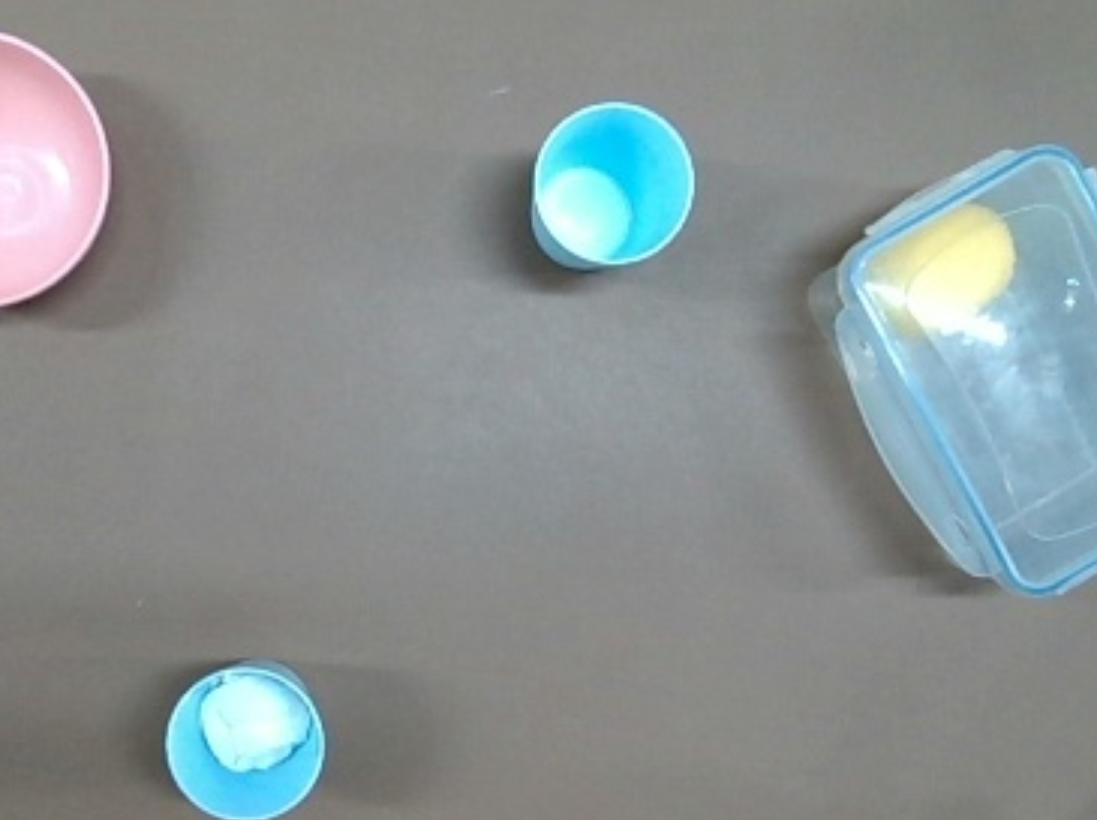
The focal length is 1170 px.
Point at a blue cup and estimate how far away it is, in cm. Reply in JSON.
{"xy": [611, 166], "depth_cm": 61.9}
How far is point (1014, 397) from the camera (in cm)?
58.7
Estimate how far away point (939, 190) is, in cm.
58.5
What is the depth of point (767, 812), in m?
0.66
